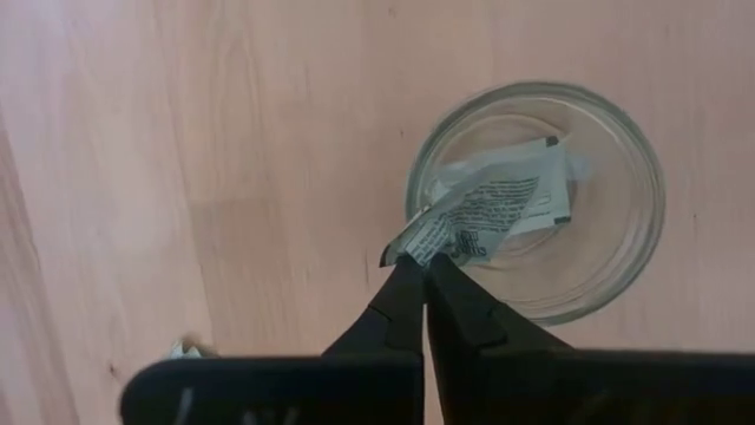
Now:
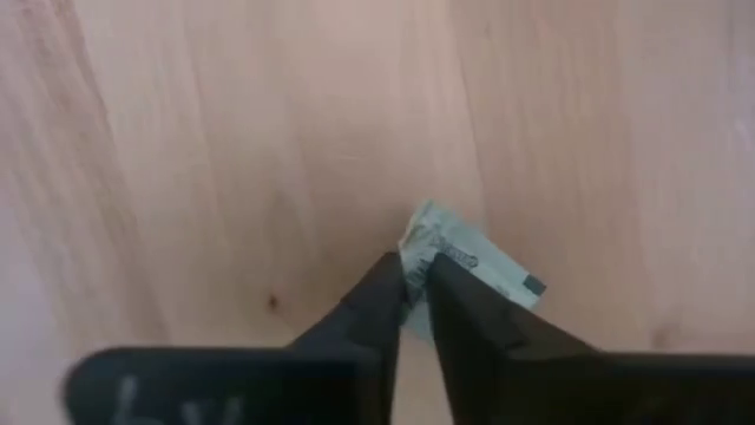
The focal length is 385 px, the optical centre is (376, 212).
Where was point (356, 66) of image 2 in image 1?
[143, 255]
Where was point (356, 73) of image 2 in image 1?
[143, 259]
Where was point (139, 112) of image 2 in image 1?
[52, 261]
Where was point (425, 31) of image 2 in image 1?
[176, 242]
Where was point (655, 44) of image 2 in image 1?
[308, 267]
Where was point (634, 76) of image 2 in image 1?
[294, 284]
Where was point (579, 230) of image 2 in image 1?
hidden
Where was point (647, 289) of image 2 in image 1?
hidden
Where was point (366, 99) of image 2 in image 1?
[147, 272]
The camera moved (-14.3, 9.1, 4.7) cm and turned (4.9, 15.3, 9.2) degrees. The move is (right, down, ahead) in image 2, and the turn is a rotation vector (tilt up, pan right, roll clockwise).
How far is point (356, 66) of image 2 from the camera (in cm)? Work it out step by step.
In image 1: (143, 255)
Lens distortion: small
With the camera's turn undone = (143, 255) rotated by (-4.9, -15.3, -9.2) degrees = (-20, 360)
Parallax in x = -20 - 356 = -376 px
Pixels from centre = -20 - 376 = -396 px
Depth = (focal length * move right - pixels from centre * move ahead) / parallax = (385 * (-14.3) - (-396) * 4.7) / (-376) = (-5505.5 - (-1861.2)) / (-376) = -3644.3 / (-376) = 9.7 cm
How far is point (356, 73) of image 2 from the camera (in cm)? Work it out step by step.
In image 1: (143, 259)
Lens distortion: small
With the camera's turn undone = (143, 259) rotated by (-4.9, -15.3, -9.2) degrees = (-19, 365)
Parallax in x = -19 - 356 = -375 px
Pixels from centre = -19 - 376 = -395 px
Depth = (focal length * move right - pixels from centre * move ahead) / parallax = (385 * (-14.3) - (-395) * 4.7) / (-375) = (-5505.5 - (-1856.5)) / (-375) = -3649 / (-375) = 9.7 cm
